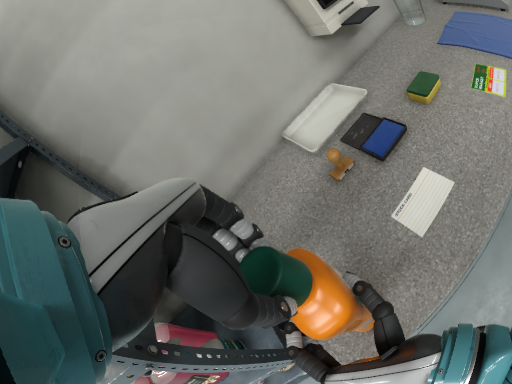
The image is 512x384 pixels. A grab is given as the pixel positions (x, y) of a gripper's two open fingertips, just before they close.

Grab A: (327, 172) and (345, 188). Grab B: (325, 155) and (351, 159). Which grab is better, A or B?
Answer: B

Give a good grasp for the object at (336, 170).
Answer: [[327, 164], [345, 153]]

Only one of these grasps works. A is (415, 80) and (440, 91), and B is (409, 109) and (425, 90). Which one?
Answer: A

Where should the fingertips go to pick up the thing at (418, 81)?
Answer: [[405, 94], [431, 105]]

